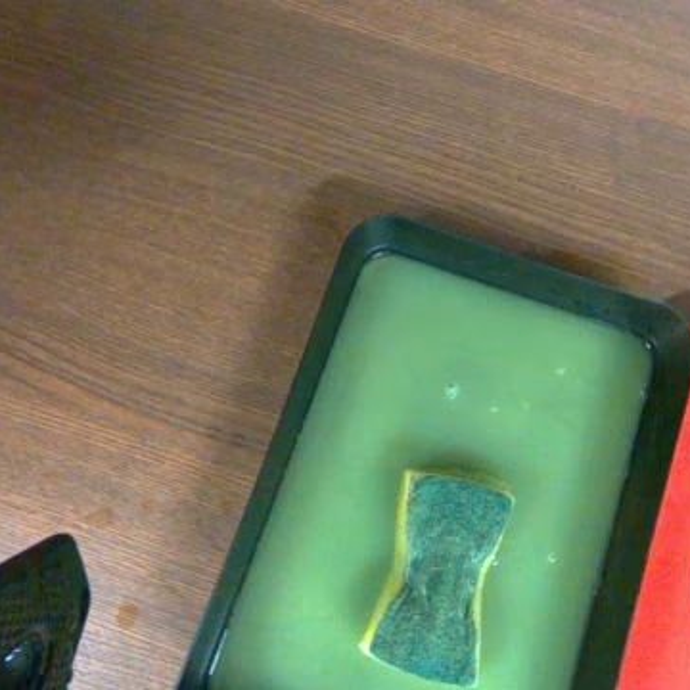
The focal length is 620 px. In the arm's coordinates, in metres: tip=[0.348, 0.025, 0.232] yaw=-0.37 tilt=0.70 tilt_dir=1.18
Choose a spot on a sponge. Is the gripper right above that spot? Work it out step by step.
Sponge: pixel (422, 635)
Where the gripper would land: (381, 521)
Gap right in the picture ≈ 0.020 m
Gap up in the picture ≈ -0.051 m
Picture right, in the arm's axes = (cos(yaw), sin(yaw)) = (cos(-0.37), sin(-0.37)) = (0.932, -0.362)
Picture up, in the arm's axes = (-sin(yaw), cos(yaw)) = (0.362, 0.932)
Move = gap right · picture right + gap up · picture up = 0.020 · (0.932, -0.362) + (-0.051) · (0.362, 0.932) = (0.000, -0.055) m
Goal = tip + move = (0.348, 0.025) + (0.000, -0.055) = (0.348, -0.030) m
Distance to move = √(0.000² + (-0.055)²) = 0.055 m
Lined up (within 0.02 m)? 0.055 ≥ 0.02, so no
